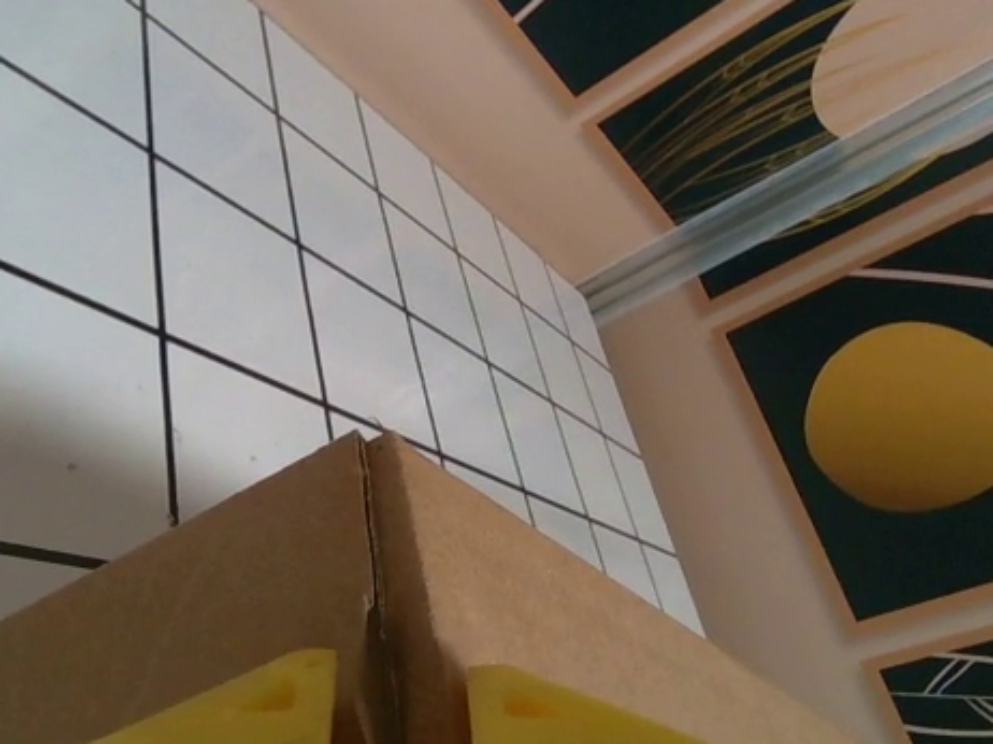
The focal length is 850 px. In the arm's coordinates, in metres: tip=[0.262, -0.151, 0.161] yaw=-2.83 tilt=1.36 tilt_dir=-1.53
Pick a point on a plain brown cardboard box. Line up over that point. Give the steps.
Plain brown cardboard box: pixel (362, 551)
Spot straight below the gripper: (391, 703)
Offset right in the image ≈ -0.006 m
Offset up in the image ≈ 0.018 m
Image right, in the arm's axes = (cos(yaw), sin(yaw)) = (cos(-2.83), sin(-2.83)) = (-0.952, -0.307)
Image up, in the arm's axes = (-sin(yaw), cos(yaw)) = (0.307, -0.952)
Move = offset right × image right + offset up × image up = -0.006 × (-0.952, -0.307) + 0.018 × (0.307, -0.952) = (0.011, -0.015) m
New position = tip + move = (0.262, -0.151) + (0.011, -0.015) = (0.273, -0.166) m
Distance to move = √(0.011² + (-0.015)²) = 0.019 m
Already lined up (within 0.02 m)? 0.019 < 0.02, so yes
